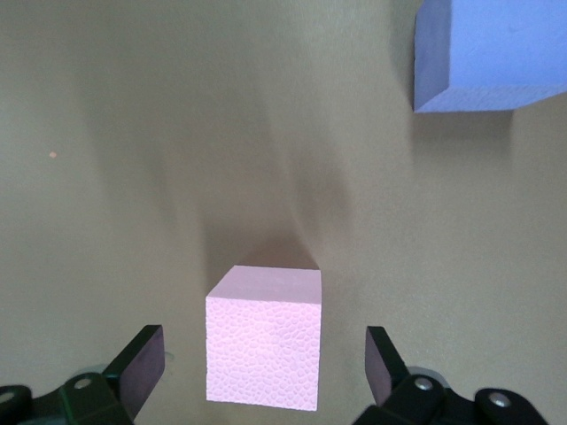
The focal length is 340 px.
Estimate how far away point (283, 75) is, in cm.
22.0
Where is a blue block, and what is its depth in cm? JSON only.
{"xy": [491, 55], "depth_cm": 15.3}
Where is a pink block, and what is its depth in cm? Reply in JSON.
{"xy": [262, 309], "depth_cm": 16.5}
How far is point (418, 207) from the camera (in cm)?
22.2
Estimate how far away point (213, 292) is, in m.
0.174
